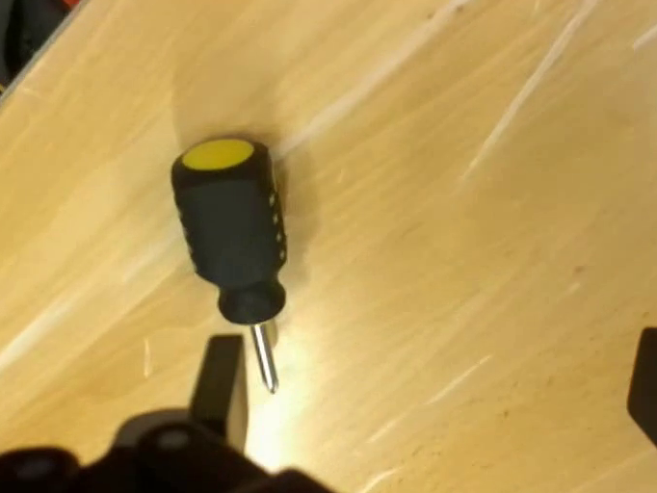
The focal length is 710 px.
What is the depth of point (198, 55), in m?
0.25
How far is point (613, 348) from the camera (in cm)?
34.4
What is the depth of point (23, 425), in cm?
33.3
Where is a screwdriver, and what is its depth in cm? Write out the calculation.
Location: (229, 220)
Endpoints: (198, 274), (286, 256)
Size in the image = sqrt((286 - 198)^2 + (274 - 256)^2) = 90 px
Actual size: about 3.4 cm
Distance = focal length * actual size / size in the image = 710 * 3.4 / 90 = 26.8 cm
